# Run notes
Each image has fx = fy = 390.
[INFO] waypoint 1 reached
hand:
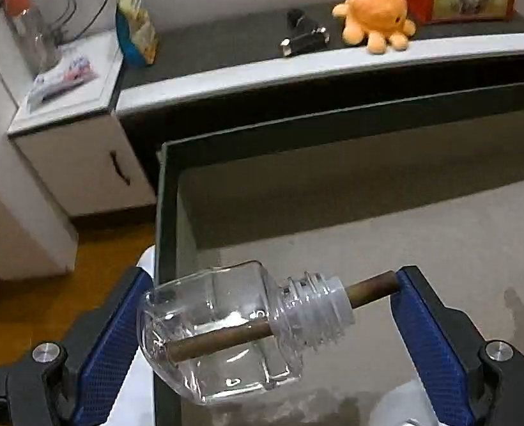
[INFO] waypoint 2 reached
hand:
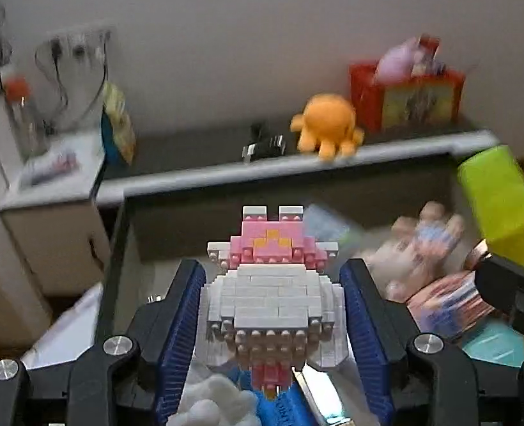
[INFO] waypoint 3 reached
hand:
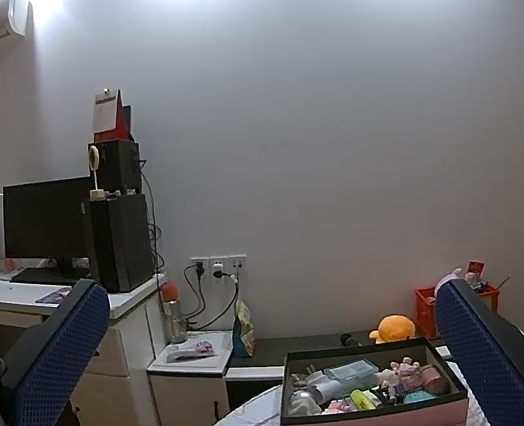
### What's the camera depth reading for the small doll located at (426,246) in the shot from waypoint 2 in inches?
9.5 inches

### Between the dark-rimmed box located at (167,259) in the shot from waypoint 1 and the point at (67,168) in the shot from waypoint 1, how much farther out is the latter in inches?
30.2 inches

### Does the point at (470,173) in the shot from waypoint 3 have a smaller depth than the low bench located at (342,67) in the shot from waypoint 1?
no

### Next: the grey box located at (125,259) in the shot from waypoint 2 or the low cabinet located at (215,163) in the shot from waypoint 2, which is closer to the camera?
the grey box

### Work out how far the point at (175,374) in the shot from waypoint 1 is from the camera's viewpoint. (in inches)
3.9 inches

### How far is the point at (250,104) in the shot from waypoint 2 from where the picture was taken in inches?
48.9 inches

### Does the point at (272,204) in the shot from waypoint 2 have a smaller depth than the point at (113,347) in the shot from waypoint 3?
yes

